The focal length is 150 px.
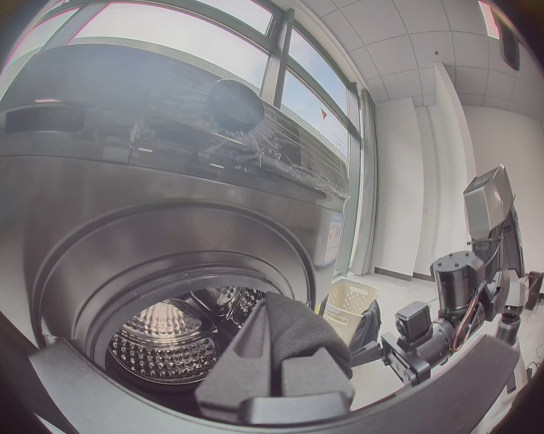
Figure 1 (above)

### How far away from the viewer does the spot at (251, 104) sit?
0.133 meters.

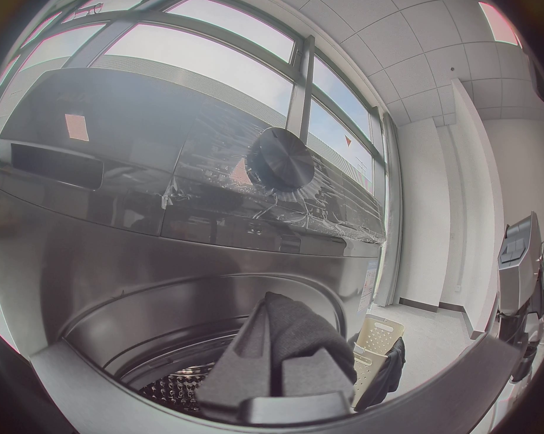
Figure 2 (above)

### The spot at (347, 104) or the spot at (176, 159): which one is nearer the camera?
The spot at (176, 159).

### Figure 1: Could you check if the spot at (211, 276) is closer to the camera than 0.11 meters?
Nope.

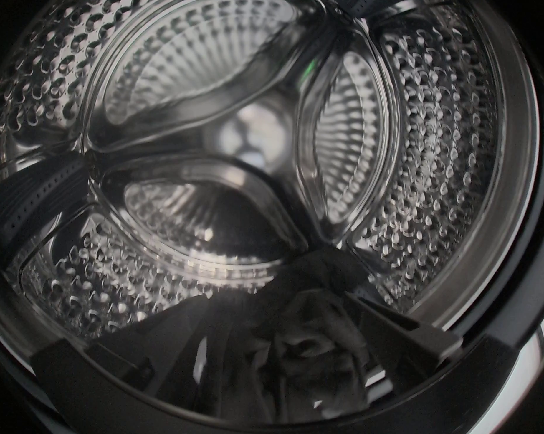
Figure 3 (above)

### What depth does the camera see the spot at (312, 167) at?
0.191 meters.

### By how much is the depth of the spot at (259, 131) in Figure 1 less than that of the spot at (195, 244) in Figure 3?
0.092 meters.

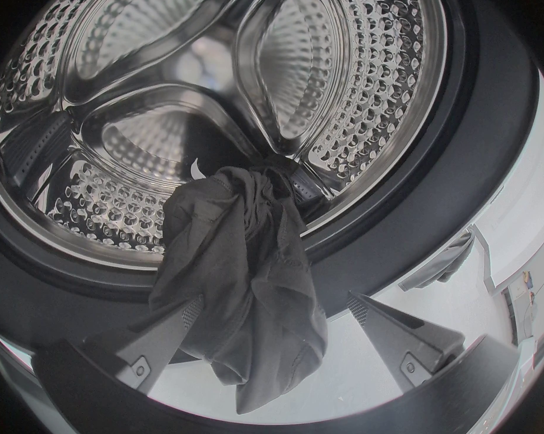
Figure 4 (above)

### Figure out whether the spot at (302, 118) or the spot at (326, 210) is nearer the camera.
The spot at (326, 210).

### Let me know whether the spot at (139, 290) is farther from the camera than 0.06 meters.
Yep.

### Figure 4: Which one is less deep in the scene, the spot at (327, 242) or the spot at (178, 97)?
The spot at (327, 242).

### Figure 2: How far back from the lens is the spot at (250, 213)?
0.115 meters.

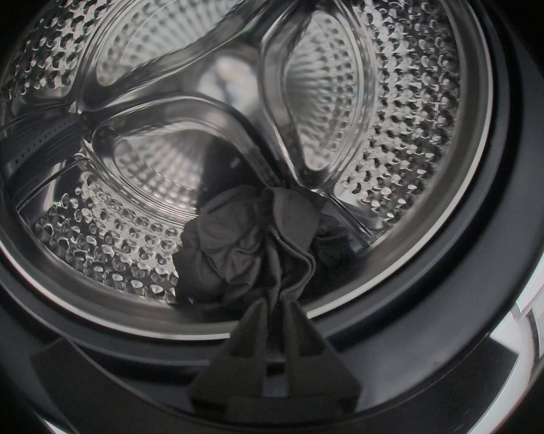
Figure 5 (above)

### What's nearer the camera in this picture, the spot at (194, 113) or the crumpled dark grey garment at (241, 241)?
The crumpled dark grey garment at (241, 241).

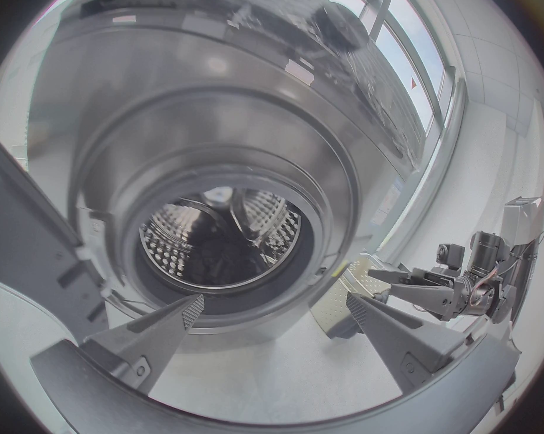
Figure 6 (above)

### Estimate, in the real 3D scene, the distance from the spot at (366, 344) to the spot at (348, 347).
0.149 meters.

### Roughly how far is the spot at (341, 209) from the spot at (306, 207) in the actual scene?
0.073 meters.

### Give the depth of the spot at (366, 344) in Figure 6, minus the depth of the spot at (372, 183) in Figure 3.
0.359 meters.

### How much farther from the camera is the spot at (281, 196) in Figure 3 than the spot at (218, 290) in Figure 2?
0.095 meters.

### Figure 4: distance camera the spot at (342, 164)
0.258 meters.

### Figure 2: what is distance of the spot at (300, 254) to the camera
0.147 meters.

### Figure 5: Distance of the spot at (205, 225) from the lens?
0.140 meters.

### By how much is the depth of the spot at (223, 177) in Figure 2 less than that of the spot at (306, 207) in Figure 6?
0.094 meters.

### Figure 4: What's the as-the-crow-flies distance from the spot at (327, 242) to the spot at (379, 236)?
0.045 meters.

